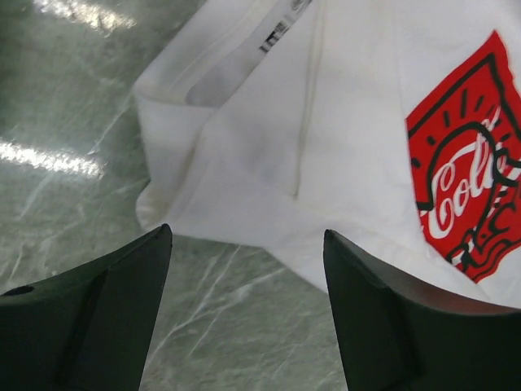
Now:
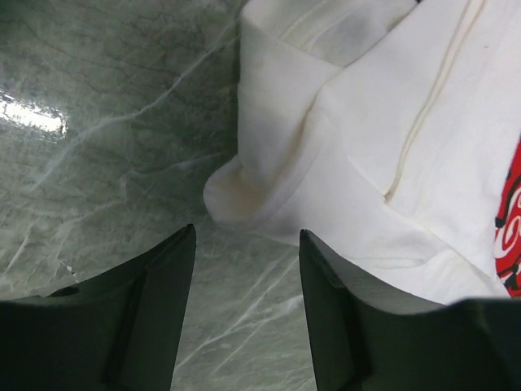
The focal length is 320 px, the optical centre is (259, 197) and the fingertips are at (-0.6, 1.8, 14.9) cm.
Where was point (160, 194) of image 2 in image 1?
[109, 213]
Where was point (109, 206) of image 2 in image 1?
[73, 225]
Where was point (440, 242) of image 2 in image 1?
[359, 228]
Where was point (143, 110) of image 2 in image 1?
[84, 157]
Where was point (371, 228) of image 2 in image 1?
[285, 222]
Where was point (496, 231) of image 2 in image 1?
[423, 214]
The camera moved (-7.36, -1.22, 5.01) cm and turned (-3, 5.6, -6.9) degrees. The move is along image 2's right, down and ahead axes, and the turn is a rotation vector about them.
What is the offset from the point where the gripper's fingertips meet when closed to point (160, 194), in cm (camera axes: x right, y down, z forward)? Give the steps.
Same point in image 1: (109, 213)
Lens distortion: small
Without the rotation = (109, 213) rotated by (3, -5.6, 6.9) degrees = (69, 176)
Shift in x = 69 - 160 = -91 px
Pixels from centre = 69 - 259 = -190 px
Depth = (focal length · move right - pixels from centre · move ahead) / shift = (320 · (-7.36) - (-190) · 5.01) / (-91) = (-2355.2 - (-951.9)) / (-91) = -1403.3 / (-91) = 15.4 cm
Right of the camera = (x - centre x) · depth / focal length = (160 - 259) · 15.4 / 320 = -4.8 cm
Down from the camera = (y - centre y) · depth / focal length = (194 - 197) · 15.4 / 320 = -0.1 cm
Offset = (right, down, depth) - fingertips = (-4.8, -0.1, 15.4) - (-0.6, 1.8, 14.9) = (-4.2, -1.9, 0.5) cm
Between the fingers? no
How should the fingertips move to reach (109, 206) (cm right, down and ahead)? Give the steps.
Same point in image 1: (73, 225)
Lens distortion: small
Without the rotation = (73, 225) rotated by (3, -5.6, 6.9) degrees = (28, 184)
Shift in x = 28 - 109 = -81 px
Pixels from centre = 28 - 259 = -231 px
Depth = (focal length · move right - pixels from centre · move ahead) / shift = (320 · (-7.36) - (-231) · 5.01) / (-81) = (-2355.2 - (-1157.31)) / (-81) = -1197.89 / (-81) = 14.8 cm
Right of the camera = (x - centre x) · depth / focal length = (109 - 259) · 14.8 / 320 = -6.9 cm
Down from the camera = (y - centre y) · depth / focal length = (206 - 197) · 14.8 / 320 = 0.4 cm
Offset = (right, down, depth) - fingertips = (-6.9, 0.4, 14.8) - (-0.6, 1.8, 14.9) = (-6.3, -1.4, -0.1) cm
Between the fingers? no
